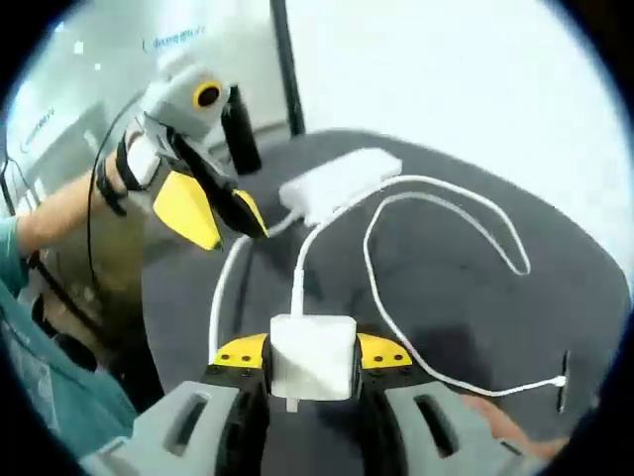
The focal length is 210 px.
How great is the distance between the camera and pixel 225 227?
0.30 meters

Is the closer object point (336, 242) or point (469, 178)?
point (336, 242)

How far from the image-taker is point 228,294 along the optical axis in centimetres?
20.8

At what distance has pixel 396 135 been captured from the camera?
1.755ft

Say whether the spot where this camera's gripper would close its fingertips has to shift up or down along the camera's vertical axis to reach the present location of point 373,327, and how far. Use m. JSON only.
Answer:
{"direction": "down", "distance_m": 0.022}

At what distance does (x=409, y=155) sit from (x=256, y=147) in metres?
0.36

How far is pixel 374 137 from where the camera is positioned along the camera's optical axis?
0.56 metres

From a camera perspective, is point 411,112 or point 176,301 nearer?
point 176,301

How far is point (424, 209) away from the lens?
0.28m

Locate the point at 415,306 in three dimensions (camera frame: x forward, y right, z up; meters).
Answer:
(0.169, 0.092, -0.064)

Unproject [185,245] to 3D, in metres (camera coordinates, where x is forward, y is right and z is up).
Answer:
(0.285, -0.206, -0.013)

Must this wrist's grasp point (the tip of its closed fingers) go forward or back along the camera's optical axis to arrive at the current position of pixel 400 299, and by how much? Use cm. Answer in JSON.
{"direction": "forward", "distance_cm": 5.0}

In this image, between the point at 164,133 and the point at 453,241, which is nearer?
the point at 164,133

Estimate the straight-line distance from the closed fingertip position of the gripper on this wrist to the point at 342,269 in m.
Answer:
0.09

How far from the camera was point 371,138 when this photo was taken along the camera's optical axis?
0.56 metres

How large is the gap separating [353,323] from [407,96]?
1.913ft

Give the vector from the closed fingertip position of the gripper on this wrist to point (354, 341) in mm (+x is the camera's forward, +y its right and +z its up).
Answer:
(-35, 7, 4)

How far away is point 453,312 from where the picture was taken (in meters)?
0.15

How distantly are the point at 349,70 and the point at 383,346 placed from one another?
72.0cm

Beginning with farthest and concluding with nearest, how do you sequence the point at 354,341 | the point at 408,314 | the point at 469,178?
the point at 469,178 > the point at 408,314 > the point at 354,341

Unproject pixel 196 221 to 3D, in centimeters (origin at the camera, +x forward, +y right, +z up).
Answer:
(10.1, -6.6, 0.9)

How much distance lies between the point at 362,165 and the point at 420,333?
0.907ft

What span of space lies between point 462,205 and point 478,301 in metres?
0.18

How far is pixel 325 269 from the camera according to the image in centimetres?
22.0

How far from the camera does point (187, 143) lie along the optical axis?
0.513ft

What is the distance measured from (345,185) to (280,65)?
75.3cm

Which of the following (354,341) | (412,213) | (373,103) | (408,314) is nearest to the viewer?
(354,341)
